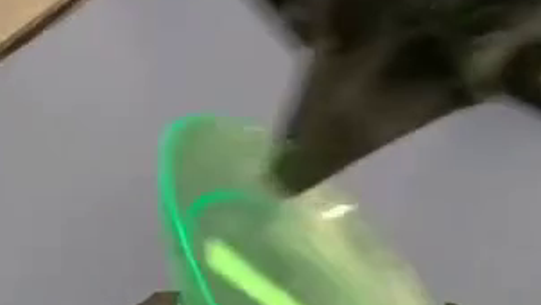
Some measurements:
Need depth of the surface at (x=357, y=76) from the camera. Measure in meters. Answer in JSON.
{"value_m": 0.200}
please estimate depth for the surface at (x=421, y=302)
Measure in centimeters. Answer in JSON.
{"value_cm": 35.1}
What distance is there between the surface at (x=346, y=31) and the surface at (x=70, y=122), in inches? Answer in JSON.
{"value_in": 8.8}
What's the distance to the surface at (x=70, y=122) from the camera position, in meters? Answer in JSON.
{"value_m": 0.369}
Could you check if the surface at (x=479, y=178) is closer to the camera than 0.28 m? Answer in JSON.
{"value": false}
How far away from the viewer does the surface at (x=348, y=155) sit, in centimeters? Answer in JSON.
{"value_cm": 20.8}
